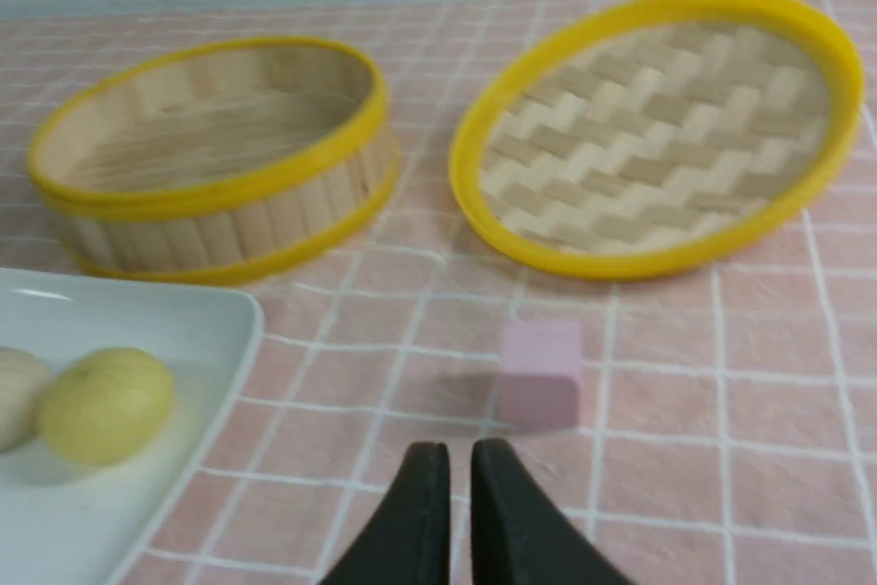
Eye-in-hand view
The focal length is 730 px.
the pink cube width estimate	1.3 inches
